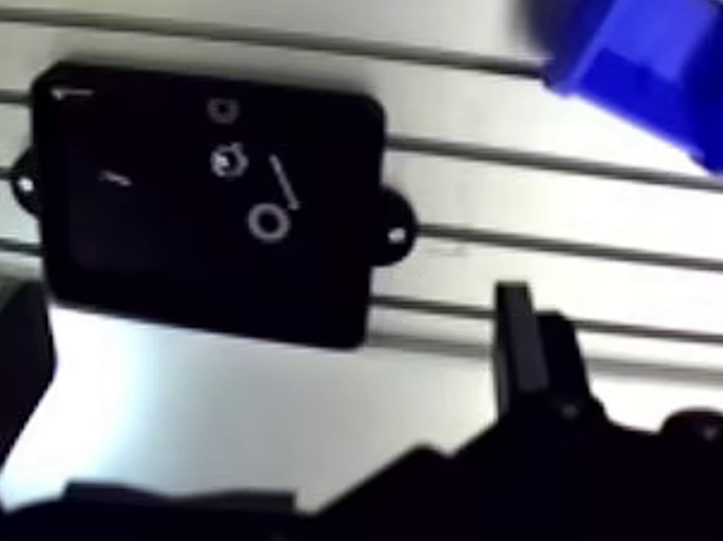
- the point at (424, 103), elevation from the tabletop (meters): 0.00
